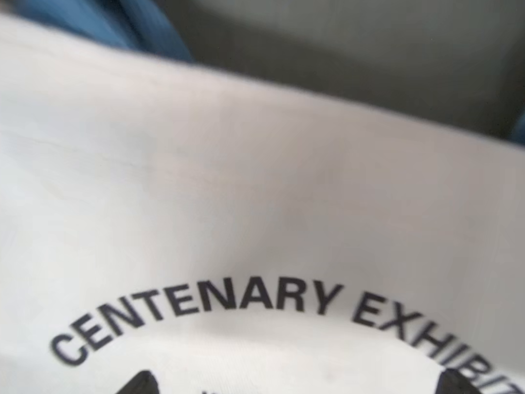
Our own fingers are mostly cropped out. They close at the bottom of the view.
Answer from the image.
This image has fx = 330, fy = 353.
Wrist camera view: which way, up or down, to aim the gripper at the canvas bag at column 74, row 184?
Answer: Should be up.
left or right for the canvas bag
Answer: From what I can see, left.
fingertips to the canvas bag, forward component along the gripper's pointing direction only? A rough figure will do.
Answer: The canvas bag: 0.02 meters.
